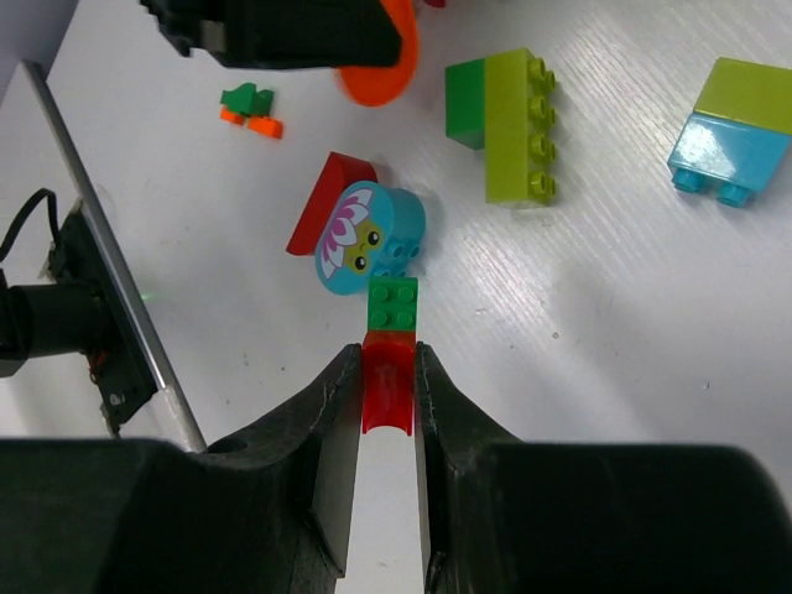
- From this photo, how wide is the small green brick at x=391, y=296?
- 1.5 cm
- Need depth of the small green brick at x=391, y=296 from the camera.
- 15.2 cm
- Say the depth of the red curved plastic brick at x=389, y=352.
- 14.4 cm
